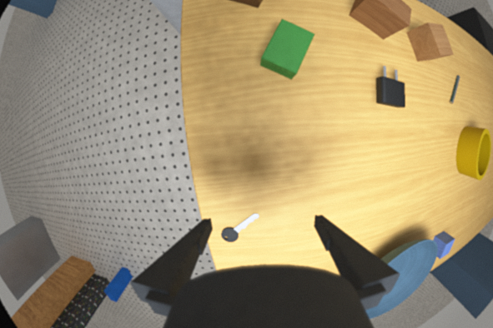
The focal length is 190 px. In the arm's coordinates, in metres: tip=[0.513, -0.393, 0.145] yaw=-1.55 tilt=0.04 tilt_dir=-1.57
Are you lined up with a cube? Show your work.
Cube: at (428, 42)
Going straight down, the gripper lands at: (259, 191)
Gap right in the image ≈ 0.214 m
Gap up in the image ≈ 0.183 m
Image right, in the arm's axes = (cos(yaw), sin(yaw)) = (cos(-1.55), sin(-1.55)) = (0.021, -1.000)
Image up, in the arm's axes = (-sin(yaw), cos(yaw)) = (1.000, 0.021)
Move = gap right × image right + gap up × image up = 0.214 × (0.021, -1.000) + 0.183 × (1.000, 0.021) = (0.187, -0.210) m
New position = tip + move = (0.513, -0.393) + (0.187, -0.210) = (0.700, -0.603) m
Length of the move = √(0.187² + (-0.210)²) = 0.281 m
Lined up (within 0.02 m)? 0.281 ≥ 0.02, so no
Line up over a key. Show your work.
Key: at (235, 231)
Going straight down, the gripper lands at: (259, 191)
Gap right in the image ≈ -0.029 m
Gap up in the image ≈ -0.045 m
Image right, in the arm's axes = (cos(yaw), sin(yaw)) = (cos(-1.55), sin(-1.55)) = (0.021, -1.000)
Image up, in the arm's axes = (-sin(yaw), cos(yaw)) = (1.000, 0.021)
Move = gap right × image right + gap up × image up = -0.029 × (0.021, -1.000) + (-0.045) × (1.000, 0.021) = (-0.046, 0.028) m
New position = tip + move = (0.513, -0.393) + (-0.046, 0.028) = (0.467, -0.365) m
Length of the move = √((-0.046)² + 0.028²) = 0.054 m
Lined up before moving (within 0.02 m)? 0.054 ≥ 0.02, so no
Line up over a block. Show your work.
Block: at (287, 49)
Going straight down, the gripper lands at: (259, 191)
Gap right in the image ≈ 0.026 m
Gap up in the image ≈ 0.134 m
Image right, in the arm's axes = (cos(yaw), sin(yaw)) = (cos(-1.55), sin(-1.55)) = (0.021, -1.000)
Image up, in the arm's axes = (-sin(yaw), cos(yaw)) = (1.000, 0.021)
Move = gap right × image right + gap up × image up = 0.026 × (0.021, -1.000) + 0.134 × (1.000, 0.021) = (0.135, -0.023) m
New position = tip + move = (0.513, -0.393) + (0.135, -0.023) = (0.648, -0.416) m
Length of the move = √(0.135² + (-0.023)²) = 0.137 m
Lined up before moving (within 0.02 m)? 0.137 ≥ 0.02, so no
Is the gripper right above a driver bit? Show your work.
Driver bit: at (455, 89)
Going straight down, the gripper lands at: (259, 191)
Gap right in the image ≈ 0.324 m
Gap up in the image ≈ 0.140 m
Image right, in the arm's axes = (cos(yaw), sin(yaw)) = (cos(-1.55), sin(-1.55)) = (0.021, -1.000)
Image up, in the arm's axes = (-sin(yaw), cos(yaw)) = (1.000, 0.021)
Move = gap right × image right + gap up × image up = 0.324 × (0.021, -1.000) + 0.140 × (1.000, 0.021) = (0.147, -0.321) m
New position = tip + move = (0.513, -0.393) + (0.147, -0.321) = (0.660, -0.714) m
Length of the move = √(0.147² + (-0.321)²) = 0.353 m
Lined up (within 0.02 m)? 0.353 ≥ 0.02, so no
